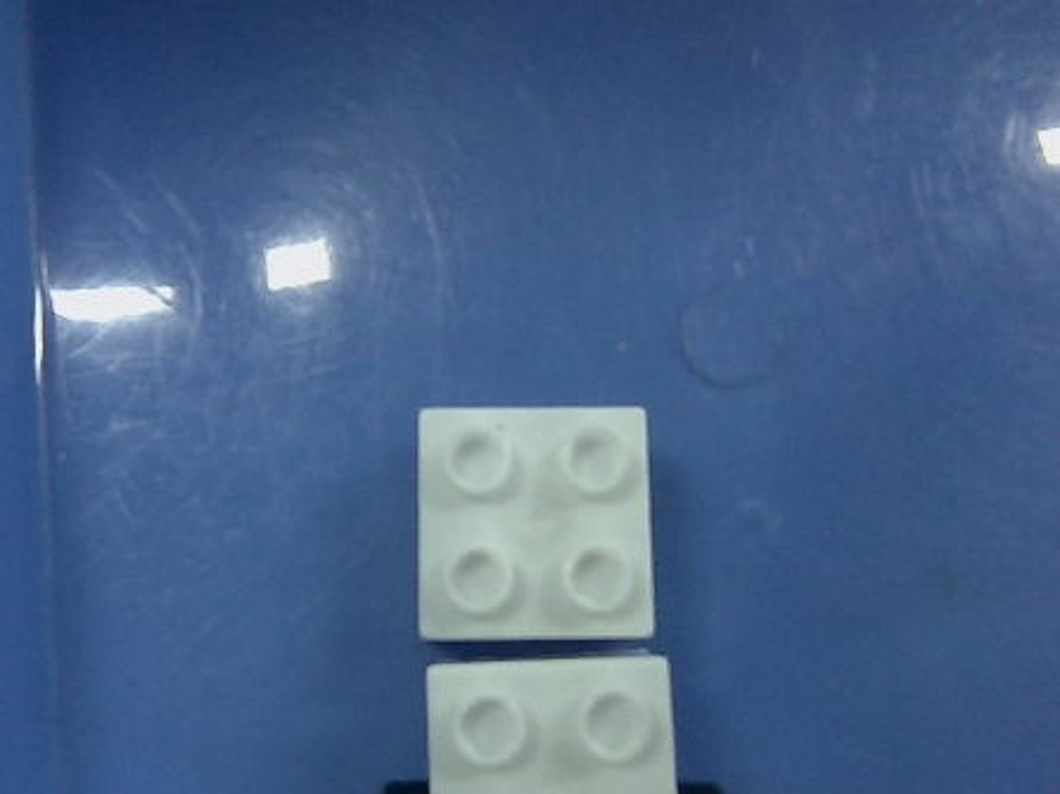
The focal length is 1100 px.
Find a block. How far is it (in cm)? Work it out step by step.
Location: (551, 752)
Edges: (429, 792), (673, 782)
Size in the image = sqrt((673 - 429)**2 + (792 - 782)**2) = 244 px
Actual size ~ 3.2 cm
Depth = focal length * actual size / size in the image = 1100 * 3.2 / 244 = 14.4 cm
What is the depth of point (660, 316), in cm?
17.4
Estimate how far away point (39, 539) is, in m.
0.167
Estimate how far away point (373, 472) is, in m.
0.169
